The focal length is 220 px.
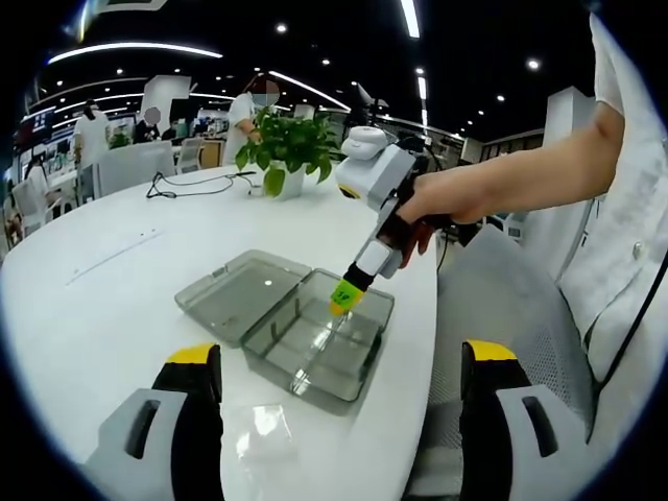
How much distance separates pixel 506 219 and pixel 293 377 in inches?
95.09

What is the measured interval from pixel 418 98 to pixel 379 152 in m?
5.45

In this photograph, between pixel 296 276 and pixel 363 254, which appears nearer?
pixel 363 254

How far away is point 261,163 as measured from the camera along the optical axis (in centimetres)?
60.8

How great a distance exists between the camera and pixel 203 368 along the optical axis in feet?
0.22

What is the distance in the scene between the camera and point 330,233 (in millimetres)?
526

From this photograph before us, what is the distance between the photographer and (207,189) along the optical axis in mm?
683

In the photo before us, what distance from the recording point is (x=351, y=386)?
196mm

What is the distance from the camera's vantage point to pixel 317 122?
2.022 feet

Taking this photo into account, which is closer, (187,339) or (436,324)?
(187,339)

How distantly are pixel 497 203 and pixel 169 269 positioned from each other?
1.511 ft

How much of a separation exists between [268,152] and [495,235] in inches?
24.68

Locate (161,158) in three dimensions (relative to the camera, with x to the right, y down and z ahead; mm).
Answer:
(-916, -471, 784)

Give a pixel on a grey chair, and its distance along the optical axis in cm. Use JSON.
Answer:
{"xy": [491, 314], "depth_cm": 24.1}

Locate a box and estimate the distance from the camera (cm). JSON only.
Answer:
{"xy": [304, 350], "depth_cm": 22.9}

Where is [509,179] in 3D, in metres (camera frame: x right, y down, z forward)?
(0.163, -0.067, 0.155)

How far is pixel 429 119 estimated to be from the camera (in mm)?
4766

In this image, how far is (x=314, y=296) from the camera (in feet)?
1.00

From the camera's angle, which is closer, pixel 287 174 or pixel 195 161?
pixel 287 174
